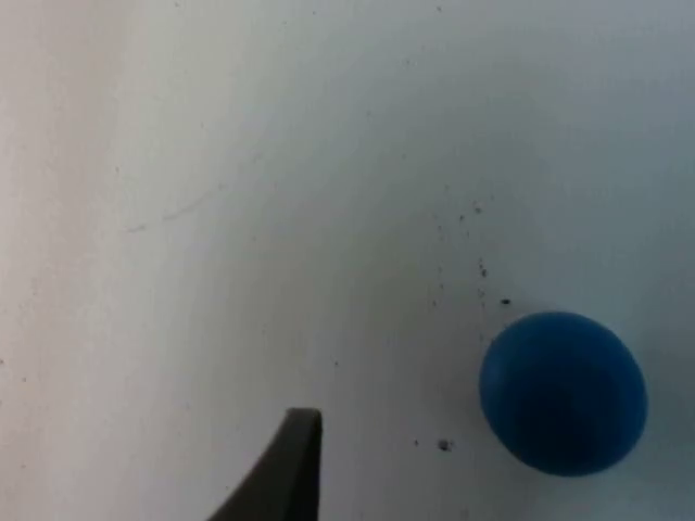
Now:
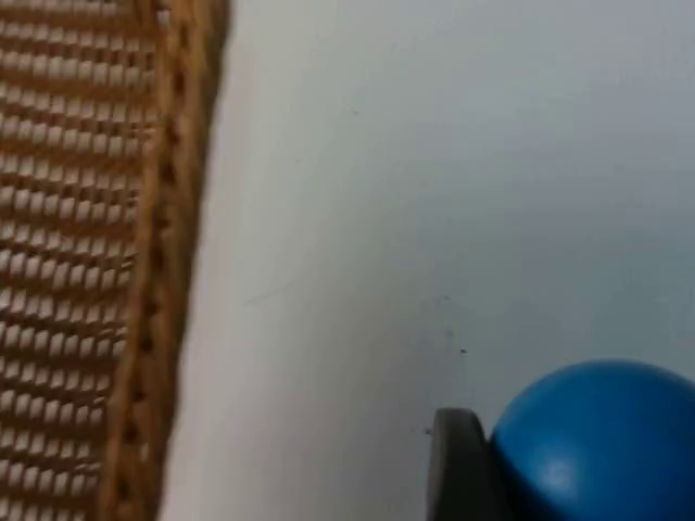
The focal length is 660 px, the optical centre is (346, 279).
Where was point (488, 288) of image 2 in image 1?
[532, 191]
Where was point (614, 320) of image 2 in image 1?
out of view
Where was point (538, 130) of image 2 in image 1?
out of view
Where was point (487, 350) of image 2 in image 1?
[533, 301]
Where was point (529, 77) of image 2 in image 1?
out of view
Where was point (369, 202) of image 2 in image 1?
[320, 51]
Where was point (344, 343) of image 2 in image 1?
[286, 301]
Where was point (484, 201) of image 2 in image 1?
[523, 35]
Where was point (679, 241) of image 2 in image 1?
out of view
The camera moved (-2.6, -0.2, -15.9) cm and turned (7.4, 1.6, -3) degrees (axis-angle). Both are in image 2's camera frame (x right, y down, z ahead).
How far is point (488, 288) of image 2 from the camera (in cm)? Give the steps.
In image 1: (532, 191)
Lens distortion: small
With the camera's turn undone = (532, 191) rotated by (-7.4, -1.6, 3) degrees = (513, 286)
Shift in x = 513 - 488 = 25 px
Pixels from centre = 513 - 346 = 167 px
Depth = (focal length * move right - pixels from centre * move ahead) / shift = (660 * (-2.6) - 167 * (-15.9)) / 25 = (-1716 - (-2655.3)) / 25 = 939.3 / 25 = 37.6 cm
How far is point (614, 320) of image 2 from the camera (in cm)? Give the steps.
In image 1: out of view, so can't triangulate
Depth by eye: about 36.5 cm
